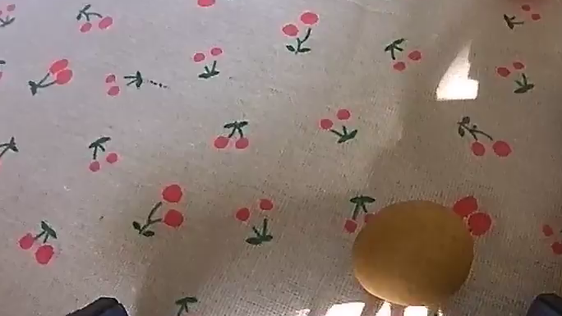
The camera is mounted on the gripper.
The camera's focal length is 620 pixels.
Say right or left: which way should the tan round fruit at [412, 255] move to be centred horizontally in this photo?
Left
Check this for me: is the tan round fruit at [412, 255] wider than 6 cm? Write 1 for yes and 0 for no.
0
